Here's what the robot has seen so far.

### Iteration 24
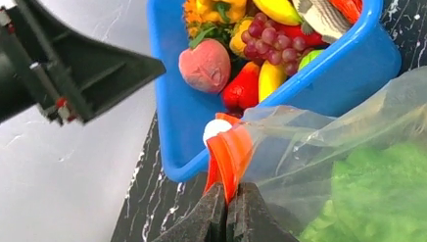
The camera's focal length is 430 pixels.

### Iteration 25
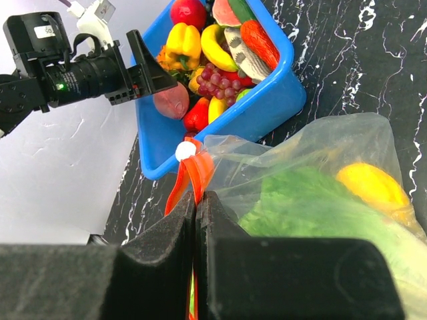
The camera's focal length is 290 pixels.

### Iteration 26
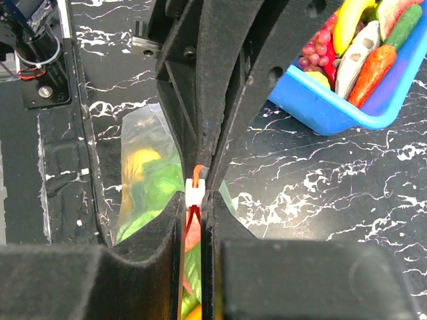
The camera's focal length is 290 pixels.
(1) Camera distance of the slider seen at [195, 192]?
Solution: 14.6 centimetres.
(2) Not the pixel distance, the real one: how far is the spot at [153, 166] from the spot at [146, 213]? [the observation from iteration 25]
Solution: 20.7 centimetres.
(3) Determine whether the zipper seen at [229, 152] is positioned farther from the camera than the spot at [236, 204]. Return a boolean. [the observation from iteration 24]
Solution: True
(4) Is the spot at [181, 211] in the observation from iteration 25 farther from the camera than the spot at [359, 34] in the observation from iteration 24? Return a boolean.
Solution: False
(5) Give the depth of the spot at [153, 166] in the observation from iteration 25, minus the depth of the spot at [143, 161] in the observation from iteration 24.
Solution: -31.5 centimetres.
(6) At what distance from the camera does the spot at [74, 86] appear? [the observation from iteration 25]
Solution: 40.4 centimetres.
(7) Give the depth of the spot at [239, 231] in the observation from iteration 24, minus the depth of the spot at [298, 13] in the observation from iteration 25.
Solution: -44.4 centimetres.
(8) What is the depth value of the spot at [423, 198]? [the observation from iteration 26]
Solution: 49.4 centimetres.
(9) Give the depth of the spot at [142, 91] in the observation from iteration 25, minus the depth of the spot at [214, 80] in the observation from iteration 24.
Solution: -12.2 centimetres.
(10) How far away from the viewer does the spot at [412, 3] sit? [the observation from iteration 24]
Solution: 47.9 centimetres.
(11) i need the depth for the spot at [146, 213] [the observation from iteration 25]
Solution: 66.9 centimetres.
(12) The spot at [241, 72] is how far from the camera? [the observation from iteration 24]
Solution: 59.8 centimetres.
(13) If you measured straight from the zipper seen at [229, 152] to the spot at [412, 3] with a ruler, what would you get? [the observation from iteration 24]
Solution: 43.4 centimetres.
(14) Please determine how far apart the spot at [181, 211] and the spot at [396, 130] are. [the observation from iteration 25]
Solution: 35.7 centimetres.
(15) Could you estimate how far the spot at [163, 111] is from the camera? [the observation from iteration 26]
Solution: 17.7 centimetres.
